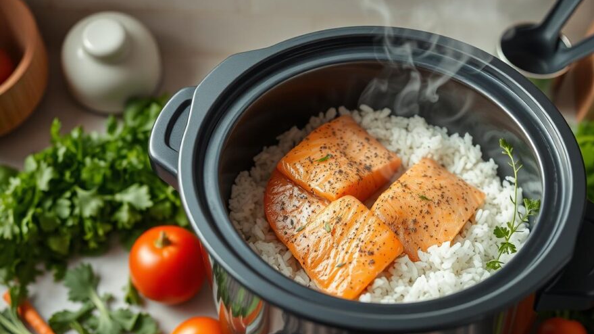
1. What's the depth of the white ceramic jar in this frame? (Unit: millimeters) Leave out the unit.
1043
2. What's the z-distance of the seasoned salmon piece at (340, 161) from the camera? (Unit: millimeters) Leave out the unit.
861
3. camera to the black cooker handle grip at (585, 265) distance pls
(Unit: millimeters) Leave out the unit.
748
